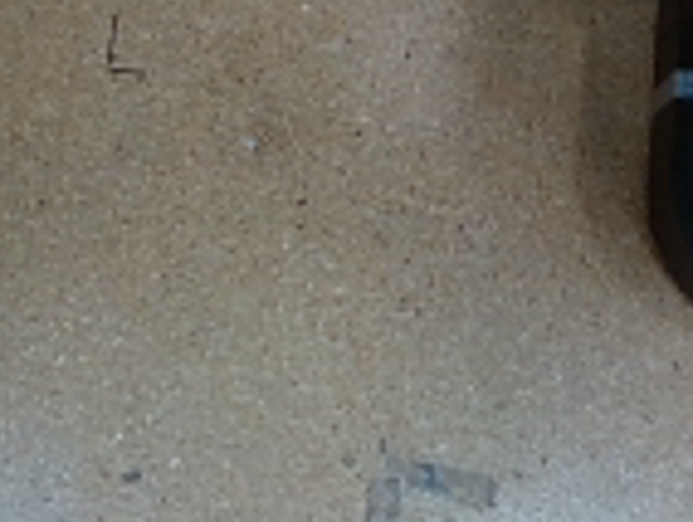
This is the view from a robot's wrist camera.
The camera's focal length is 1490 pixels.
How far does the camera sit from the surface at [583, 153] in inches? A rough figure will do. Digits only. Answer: 22
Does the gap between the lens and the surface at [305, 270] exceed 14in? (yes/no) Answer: Yes
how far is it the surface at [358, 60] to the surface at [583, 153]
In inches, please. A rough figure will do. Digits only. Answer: 3
